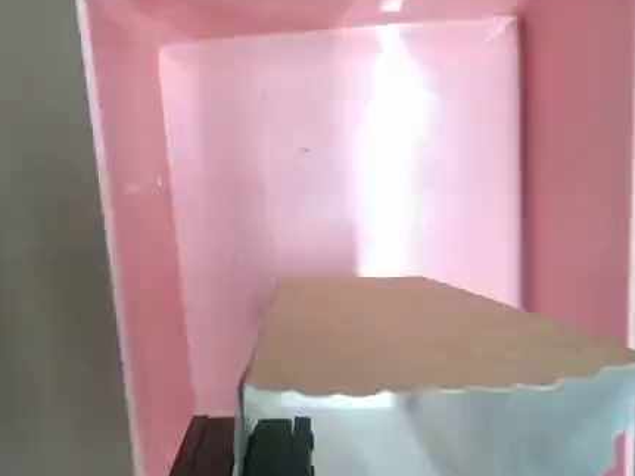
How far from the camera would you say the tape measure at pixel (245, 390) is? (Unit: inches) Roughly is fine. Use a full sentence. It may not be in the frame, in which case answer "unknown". unknown
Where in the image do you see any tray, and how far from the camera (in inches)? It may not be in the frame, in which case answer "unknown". (326, 133), 14 inches
